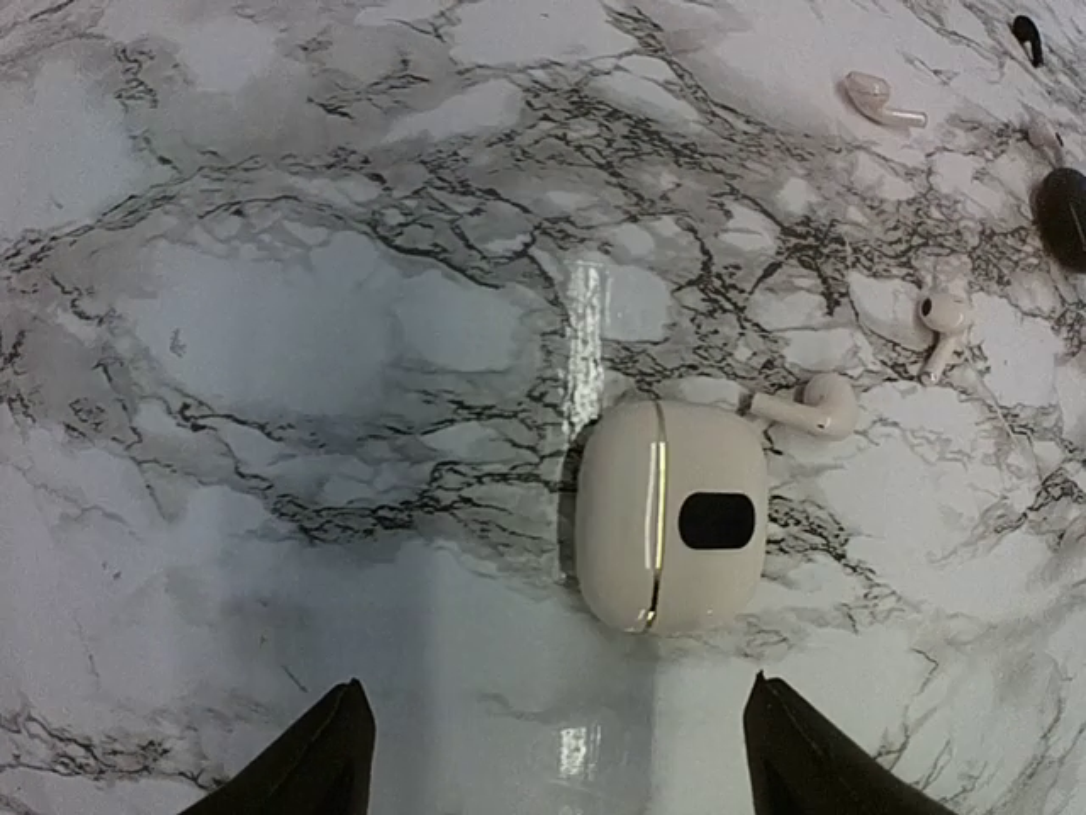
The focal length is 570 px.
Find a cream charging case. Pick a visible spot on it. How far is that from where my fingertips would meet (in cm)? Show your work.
Where the fingertips would meet: pixel (559, 717), depth ~ 9.3 cm
Cream charging case: pixel (672, 488), depth ~ 11.9 cm
Ahead = object depth - fingertip depth = 11.9 - 9.3 = 2.6 cm
Right of the fingertips ~ 2.4 cm
Down from the fingertips ~ -3.9 cm
Total distance = sqrt(ahead**2 + right**2 + down**2) = sqrt(2.6**2 + 2.4**2 + (-3.9)**2) = 5.3 cm
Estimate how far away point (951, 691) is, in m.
0.149
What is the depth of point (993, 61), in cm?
18.8
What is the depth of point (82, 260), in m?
0.126
